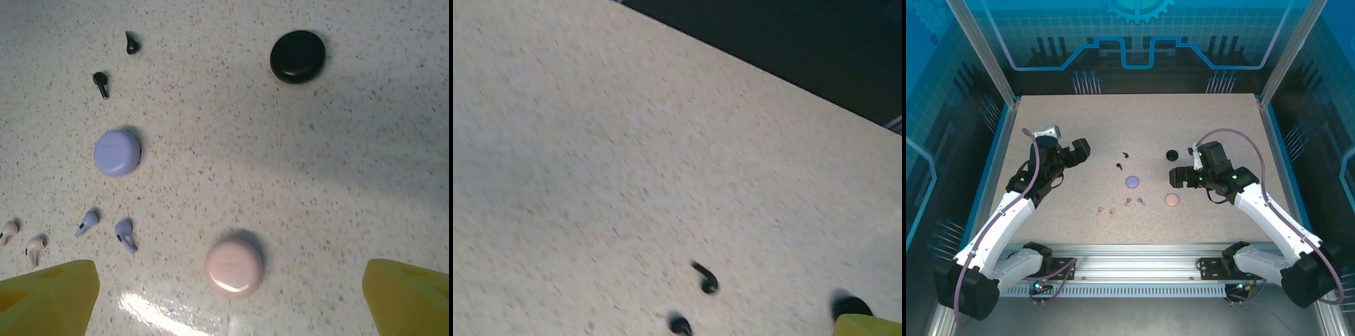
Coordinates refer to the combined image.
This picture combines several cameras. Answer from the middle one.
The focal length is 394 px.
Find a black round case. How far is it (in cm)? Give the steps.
Pixel: (851, 305)
Edge pixels: (830, 309), (865, 303)
Size in pixels = sqrt((865 - 830)**2 + (309 - 303)**2) = 36 px
Actual size ~ 3.7 cm
Depth = focal length * actual size / size in pixels = 394 * 3.7 / 36 = 40.5 cm
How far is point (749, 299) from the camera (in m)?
0.39
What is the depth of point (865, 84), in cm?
59.6
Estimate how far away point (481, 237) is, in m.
0.31
